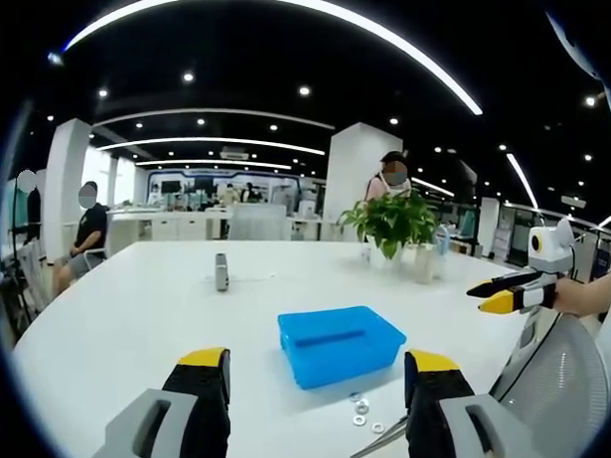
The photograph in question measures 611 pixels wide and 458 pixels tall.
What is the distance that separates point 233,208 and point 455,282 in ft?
5.183

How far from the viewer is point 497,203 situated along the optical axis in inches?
142.68

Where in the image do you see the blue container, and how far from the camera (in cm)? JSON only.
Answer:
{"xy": [341, 343], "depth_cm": 31.2}

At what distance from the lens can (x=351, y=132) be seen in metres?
3.220

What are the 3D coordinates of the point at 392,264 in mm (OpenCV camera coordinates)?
(351, 140, 784)

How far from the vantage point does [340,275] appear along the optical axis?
67.6 centimetres

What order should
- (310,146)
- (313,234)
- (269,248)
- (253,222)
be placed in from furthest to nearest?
(310,146)
(313,234)
(253,222)
(269,248)

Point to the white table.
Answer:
(139, 319)

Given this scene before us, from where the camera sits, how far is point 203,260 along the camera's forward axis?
0.702 meters

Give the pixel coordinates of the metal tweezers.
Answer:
(379, 442)

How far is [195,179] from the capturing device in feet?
15.857

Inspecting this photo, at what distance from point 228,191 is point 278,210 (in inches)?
141.82

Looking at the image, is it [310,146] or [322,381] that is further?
[310,146]

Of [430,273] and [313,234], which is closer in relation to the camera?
[430,273]

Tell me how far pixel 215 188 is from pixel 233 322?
521.2cm

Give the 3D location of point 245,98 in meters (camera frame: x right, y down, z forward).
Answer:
(-0.998, -2.145, 2.868)

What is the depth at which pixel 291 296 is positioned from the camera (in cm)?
49.4

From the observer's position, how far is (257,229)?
5.585 ft

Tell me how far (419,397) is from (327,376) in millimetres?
195

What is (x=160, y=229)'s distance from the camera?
86.24 inches
